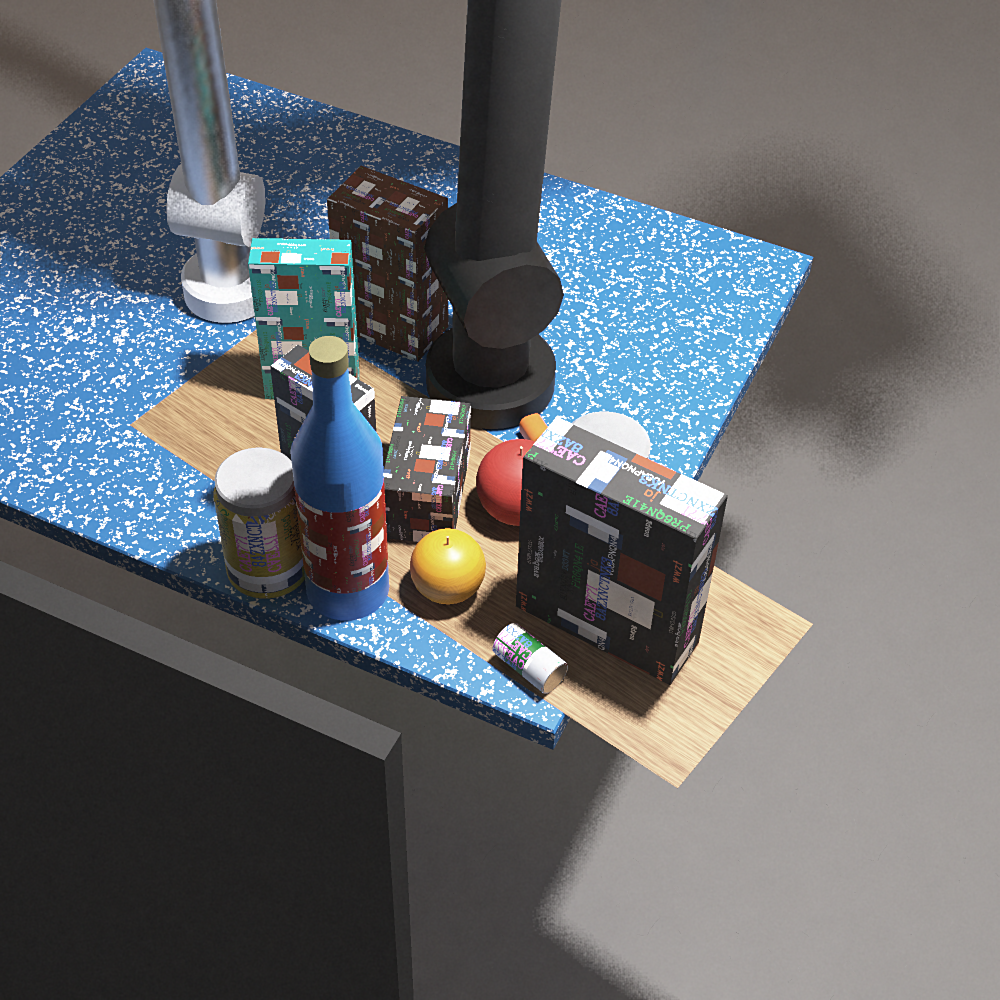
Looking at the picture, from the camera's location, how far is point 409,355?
5.447ft

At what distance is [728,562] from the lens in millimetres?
2475

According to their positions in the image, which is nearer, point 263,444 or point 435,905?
point 263,444

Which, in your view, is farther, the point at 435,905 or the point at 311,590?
the point at 435,905

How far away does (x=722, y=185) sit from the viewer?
10.140 ft

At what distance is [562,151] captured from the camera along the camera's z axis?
3.150 m

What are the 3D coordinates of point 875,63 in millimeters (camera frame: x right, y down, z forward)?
(794, -923, 3373)

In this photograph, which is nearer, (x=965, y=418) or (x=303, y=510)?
(x=303, y=510)

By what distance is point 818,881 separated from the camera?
2.121 meters

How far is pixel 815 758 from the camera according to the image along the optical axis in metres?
2.246

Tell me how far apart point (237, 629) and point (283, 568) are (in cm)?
97.8

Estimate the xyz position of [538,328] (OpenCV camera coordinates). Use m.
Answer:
(0.037, -0.164, 1.525)

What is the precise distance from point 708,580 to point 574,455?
0.164 metres

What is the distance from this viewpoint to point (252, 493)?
1.365m

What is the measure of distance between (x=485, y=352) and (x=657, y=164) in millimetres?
1689

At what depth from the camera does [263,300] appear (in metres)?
1.518

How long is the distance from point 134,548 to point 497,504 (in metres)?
0.342
